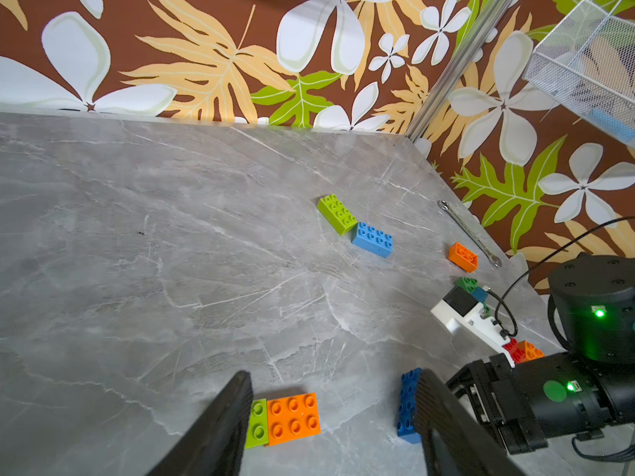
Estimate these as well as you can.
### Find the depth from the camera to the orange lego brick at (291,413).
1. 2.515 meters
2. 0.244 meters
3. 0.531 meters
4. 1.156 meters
2.

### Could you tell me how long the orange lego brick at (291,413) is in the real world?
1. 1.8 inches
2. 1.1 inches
1.

